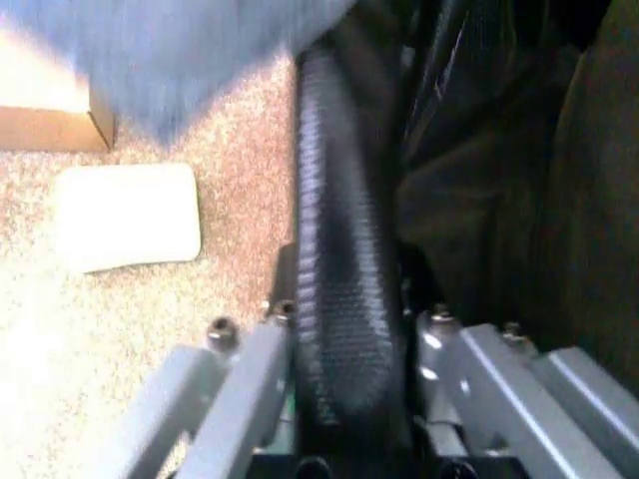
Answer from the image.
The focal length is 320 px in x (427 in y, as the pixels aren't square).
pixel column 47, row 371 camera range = 26.3 cm.
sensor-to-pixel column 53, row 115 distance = 26.1 cm.
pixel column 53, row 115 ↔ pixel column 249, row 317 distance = 20.8 cm.
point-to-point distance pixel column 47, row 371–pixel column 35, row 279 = 6.0 cm.
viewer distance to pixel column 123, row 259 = 28.9 cm.
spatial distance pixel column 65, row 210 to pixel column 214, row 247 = 13.0 cm.
